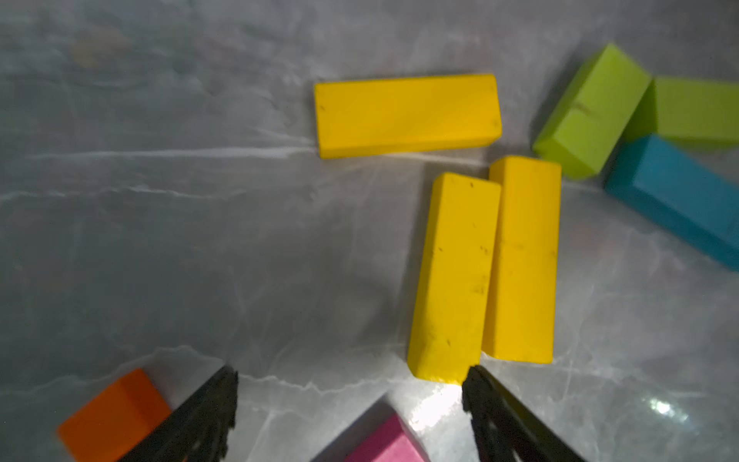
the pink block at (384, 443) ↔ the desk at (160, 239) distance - 13.8cm
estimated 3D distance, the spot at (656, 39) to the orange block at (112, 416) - 34.1cm
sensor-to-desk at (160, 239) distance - 12.6cm
